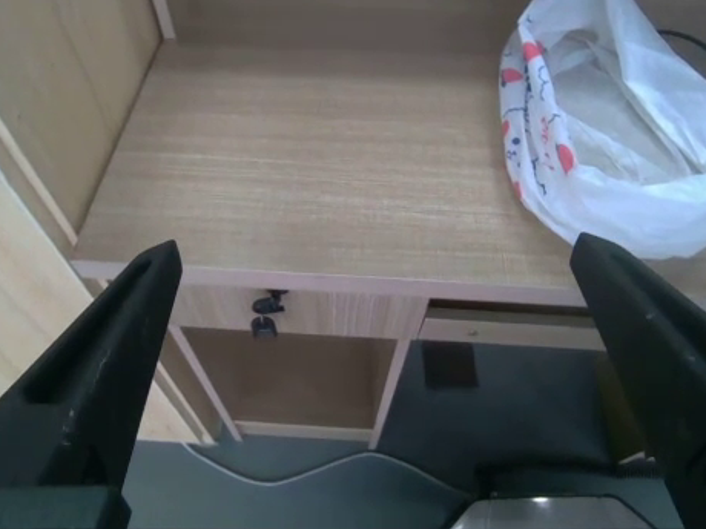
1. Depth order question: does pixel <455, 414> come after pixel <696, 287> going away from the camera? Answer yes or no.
Yes
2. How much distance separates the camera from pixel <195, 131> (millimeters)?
490 mm
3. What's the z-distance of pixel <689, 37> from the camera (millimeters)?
595 mm
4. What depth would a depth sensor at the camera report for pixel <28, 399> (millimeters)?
78 mm
